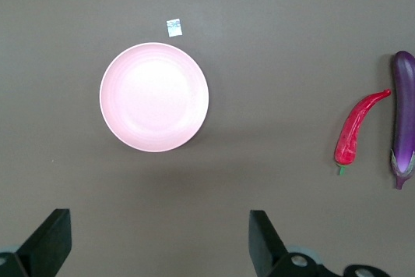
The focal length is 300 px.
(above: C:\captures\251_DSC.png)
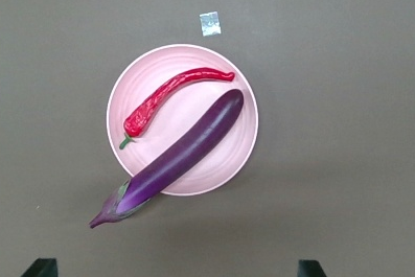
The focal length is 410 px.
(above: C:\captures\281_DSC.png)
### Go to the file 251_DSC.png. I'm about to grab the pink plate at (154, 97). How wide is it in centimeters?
19.8 centimetres

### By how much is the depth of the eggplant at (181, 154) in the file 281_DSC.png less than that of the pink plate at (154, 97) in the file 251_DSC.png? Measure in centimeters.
7.7 centimetres

